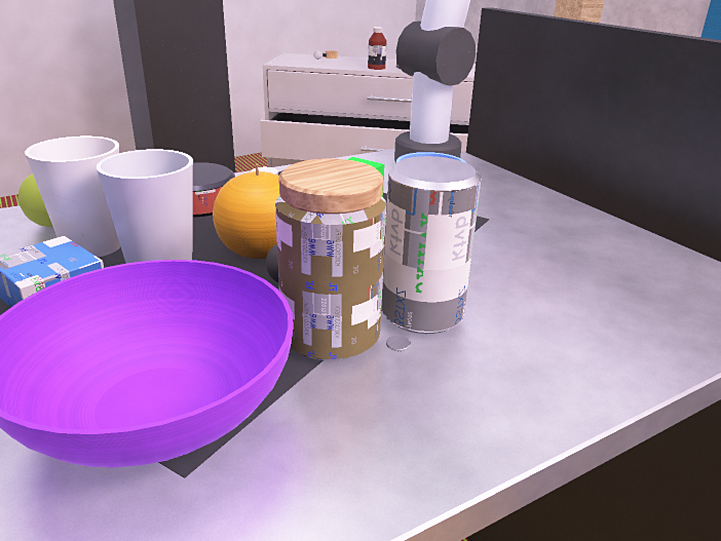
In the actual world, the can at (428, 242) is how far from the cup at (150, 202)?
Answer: 216 mm
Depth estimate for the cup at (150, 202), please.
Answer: 469 mm
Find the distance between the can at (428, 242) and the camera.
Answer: 425 mm
